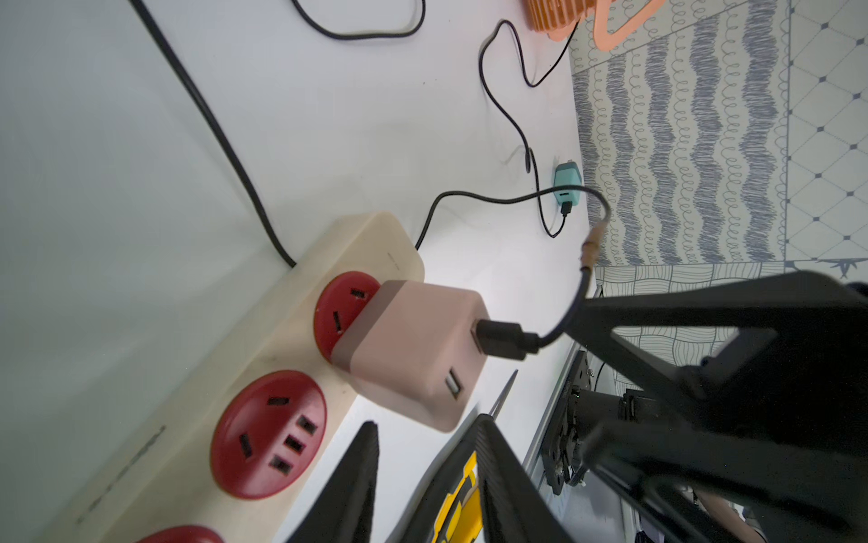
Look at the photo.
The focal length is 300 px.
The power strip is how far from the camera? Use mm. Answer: 78 millimetres.
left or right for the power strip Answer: Left.
